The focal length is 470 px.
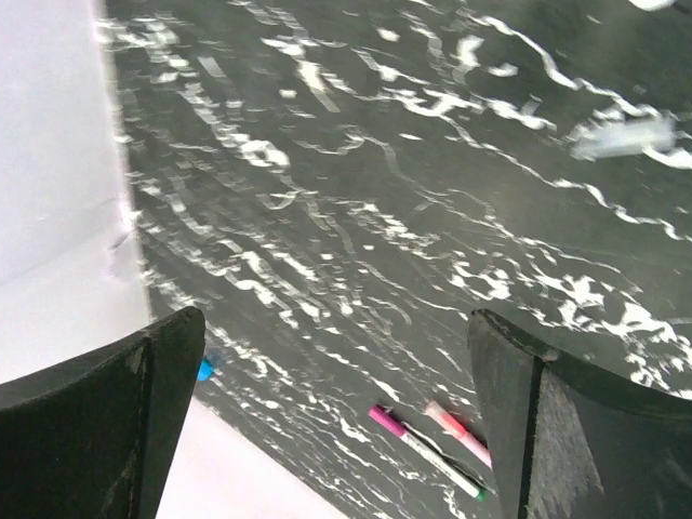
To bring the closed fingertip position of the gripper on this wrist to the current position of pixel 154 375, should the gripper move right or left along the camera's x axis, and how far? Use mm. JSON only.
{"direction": "left", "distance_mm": 42}

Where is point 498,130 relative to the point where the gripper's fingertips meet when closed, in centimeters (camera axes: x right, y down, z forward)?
(8.8, -9.0, 10.7)

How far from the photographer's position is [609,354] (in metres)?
0.29

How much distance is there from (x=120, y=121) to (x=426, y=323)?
1.156ft

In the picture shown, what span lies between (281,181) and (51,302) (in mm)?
349

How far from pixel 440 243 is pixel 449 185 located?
4.6cm

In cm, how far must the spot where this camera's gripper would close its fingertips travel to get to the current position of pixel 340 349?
32.8

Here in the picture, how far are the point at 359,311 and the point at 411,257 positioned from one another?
9.3 cm

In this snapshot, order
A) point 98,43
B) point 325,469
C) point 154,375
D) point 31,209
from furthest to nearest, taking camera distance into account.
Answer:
point 325,469
point 31,209
point 98,43
point 154,375

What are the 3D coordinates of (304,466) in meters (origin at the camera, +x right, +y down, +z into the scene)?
(-0.062, 0.313, 0.704)

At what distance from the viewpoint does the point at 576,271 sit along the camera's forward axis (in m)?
0.28

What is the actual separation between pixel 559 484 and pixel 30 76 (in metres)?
0.46

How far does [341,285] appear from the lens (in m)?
0.41

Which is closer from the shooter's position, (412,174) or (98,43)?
(412,174)

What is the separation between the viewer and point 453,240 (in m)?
0.32

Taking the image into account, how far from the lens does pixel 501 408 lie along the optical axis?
11.4 cm

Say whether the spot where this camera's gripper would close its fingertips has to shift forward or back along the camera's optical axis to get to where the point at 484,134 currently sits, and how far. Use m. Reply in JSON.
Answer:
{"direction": "forward", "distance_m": 0.113}

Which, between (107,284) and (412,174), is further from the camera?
(107,284)

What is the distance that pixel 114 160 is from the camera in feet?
1.64

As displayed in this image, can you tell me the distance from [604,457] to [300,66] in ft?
0.97

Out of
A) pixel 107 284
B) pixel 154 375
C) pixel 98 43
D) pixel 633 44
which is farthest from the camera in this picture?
pixel 107 284

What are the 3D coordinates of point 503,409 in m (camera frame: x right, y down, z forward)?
(0.038, 0.037, 0.113)

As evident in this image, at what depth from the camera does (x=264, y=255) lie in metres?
0.45

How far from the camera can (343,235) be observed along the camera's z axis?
37.4 cm

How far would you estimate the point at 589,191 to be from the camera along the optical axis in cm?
24.6

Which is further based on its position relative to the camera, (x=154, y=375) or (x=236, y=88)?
(x=236, y=88)

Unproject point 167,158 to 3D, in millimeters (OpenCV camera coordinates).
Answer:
(-171, -97, 453)
